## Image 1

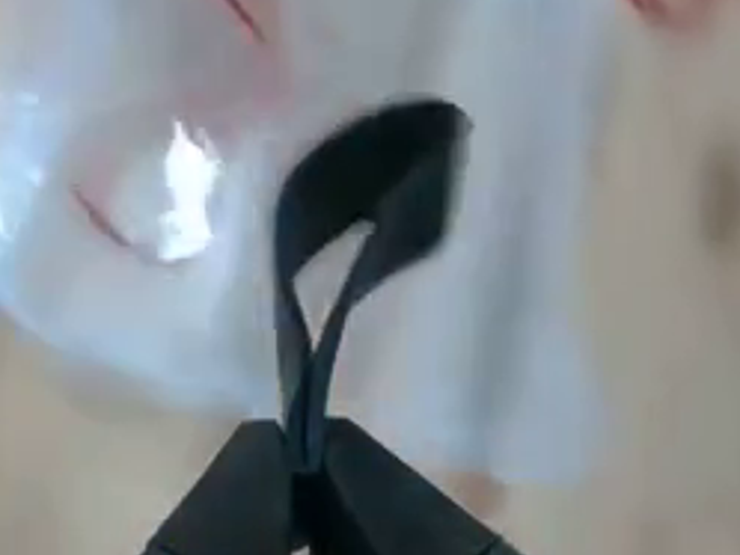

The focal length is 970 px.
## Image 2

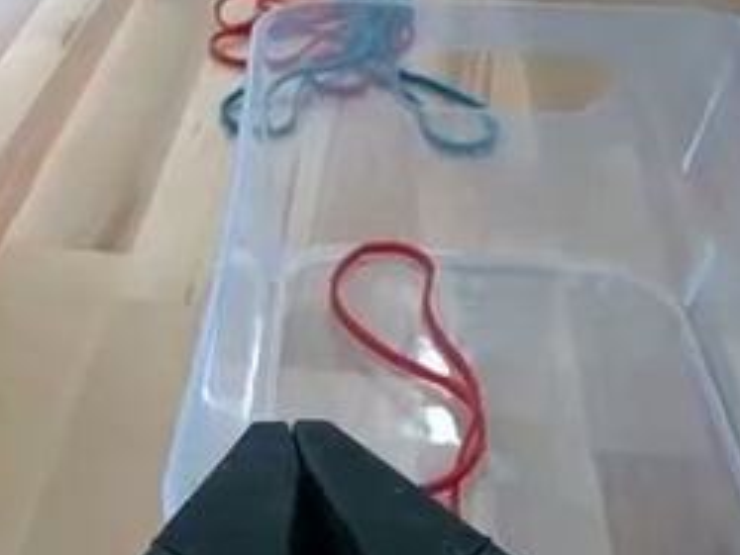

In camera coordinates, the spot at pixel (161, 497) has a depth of 23 centimetres.
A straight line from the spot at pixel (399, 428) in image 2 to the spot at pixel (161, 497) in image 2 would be 6 centimetres long.
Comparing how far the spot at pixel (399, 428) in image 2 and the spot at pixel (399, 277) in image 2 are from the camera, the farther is the spot at pixel (399, 277) in image 2.
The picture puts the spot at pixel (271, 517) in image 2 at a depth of 8 centimetres.
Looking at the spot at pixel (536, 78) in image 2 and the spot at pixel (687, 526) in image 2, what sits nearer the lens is the spot at pixel (687, 526) in image 2.
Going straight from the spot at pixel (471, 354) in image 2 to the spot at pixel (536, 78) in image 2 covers 18 centimetres.
